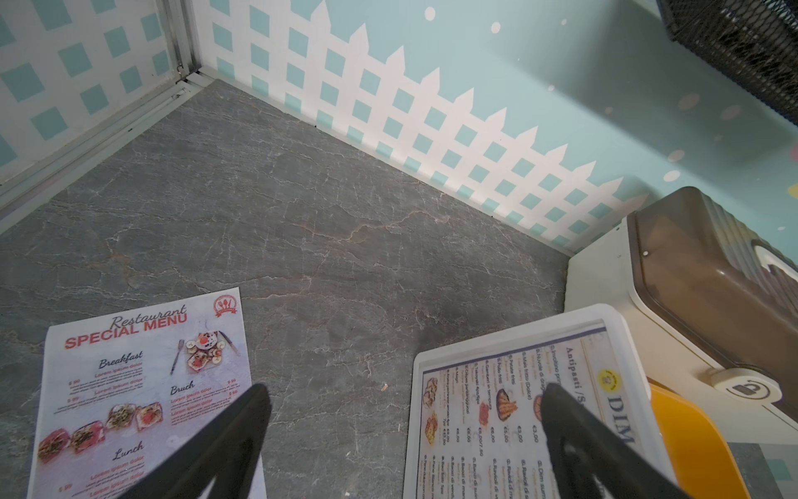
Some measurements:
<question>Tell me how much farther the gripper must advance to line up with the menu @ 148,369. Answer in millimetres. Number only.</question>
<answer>109</answer>
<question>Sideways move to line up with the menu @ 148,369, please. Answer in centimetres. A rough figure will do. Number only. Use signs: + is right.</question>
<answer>-22</answer>
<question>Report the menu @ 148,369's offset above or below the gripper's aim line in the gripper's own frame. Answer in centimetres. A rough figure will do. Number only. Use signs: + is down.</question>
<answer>12</answer>
